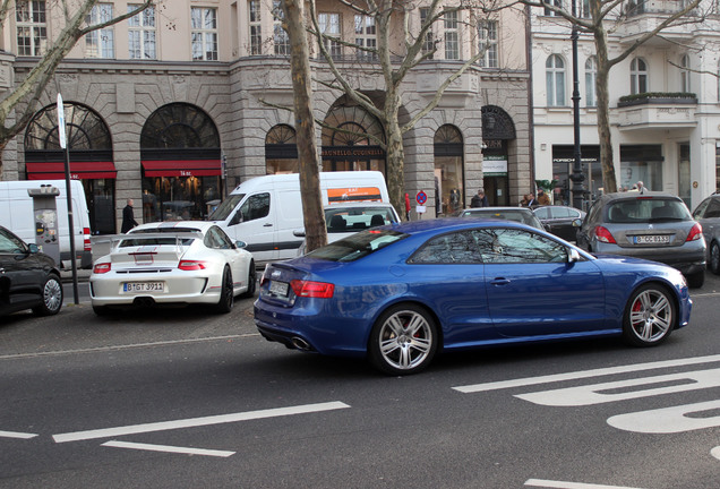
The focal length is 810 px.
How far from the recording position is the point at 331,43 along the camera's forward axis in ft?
106

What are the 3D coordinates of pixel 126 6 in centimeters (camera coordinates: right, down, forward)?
(-863, -880, 2995)

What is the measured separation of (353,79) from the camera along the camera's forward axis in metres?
32.3

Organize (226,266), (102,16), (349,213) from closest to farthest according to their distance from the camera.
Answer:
(226,266)
(349,213)
(102,16)

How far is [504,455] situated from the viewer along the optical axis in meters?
4.91

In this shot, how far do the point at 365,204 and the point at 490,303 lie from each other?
324 inches

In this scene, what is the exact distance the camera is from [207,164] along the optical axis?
3134 cm

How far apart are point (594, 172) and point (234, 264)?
28.6 metres

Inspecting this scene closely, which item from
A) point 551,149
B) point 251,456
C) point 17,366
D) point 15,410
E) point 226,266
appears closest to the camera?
point 251,456

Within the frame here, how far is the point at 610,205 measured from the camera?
13.3 m

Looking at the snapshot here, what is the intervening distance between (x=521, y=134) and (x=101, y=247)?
61.5ft

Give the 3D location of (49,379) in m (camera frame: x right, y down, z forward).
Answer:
(-2.91, 1.27, 7.59)

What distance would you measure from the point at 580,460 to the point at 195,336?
6.28m

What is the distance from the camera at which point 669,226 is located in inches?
513

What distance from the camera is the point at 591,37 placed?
36906 mm

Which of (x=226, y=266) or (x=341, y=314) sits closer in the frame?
(x=341, y=314)

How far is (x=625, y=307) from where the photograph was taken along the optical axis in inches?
317

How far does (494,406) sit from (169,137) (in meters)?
26.7

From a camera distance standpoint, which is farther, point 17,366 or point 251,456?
point 17,366

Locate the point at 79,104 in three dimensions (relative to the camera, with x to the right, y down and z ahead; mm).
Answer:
(-10213, -5096, 29562)

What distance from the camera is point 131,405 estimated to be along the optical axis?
253 inches

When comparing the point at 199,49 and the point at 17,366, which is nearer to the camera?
the point at 17,366

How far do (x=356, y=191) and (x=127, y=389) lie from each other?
12533 millimetres
